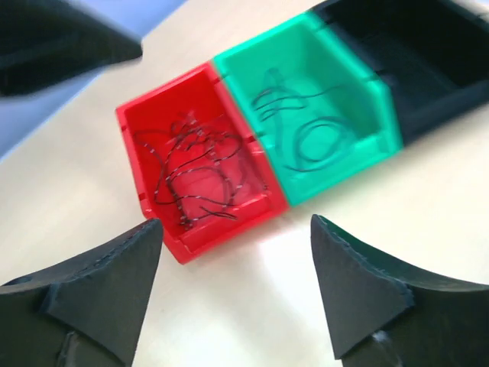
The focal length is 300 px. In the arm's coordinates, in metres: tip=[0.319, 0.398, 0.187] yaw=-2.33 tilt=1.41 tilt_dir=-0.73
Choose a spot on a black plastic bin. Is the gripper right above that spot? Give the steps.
Black plastic bin: at (425, 46)
Going straight down, the gripper lands at: (278, 289)
Gap right in the picture ≈ 0.191 m
Gap up in the picture ≈ 0.250 m
Picture right, in the arm's axes = (cos(yaw), sin(yaw)) = (cos(-2.33), sin(-2.33)) = (-0.688, -0.725)
Picture up, in the arm's axes = (-sin(yaw), cos(yaw)) = (0.725, -0.688)
Move = gap right × picture right + gap up × picture up = 0.191 × (-0.688, -0.725) + 0.250 × (0.725, -0.688) = (0.050, -0.310) m
Target = tip + move = (0.319, 0.398) + (0.050, -0.310) = (0.369, 0.088) m
Length of the move = √(0.050² + (-0.310)²) = 0.314 m
Lined up (within 0.02 m)? 0.314 ≥ 0.02, so no
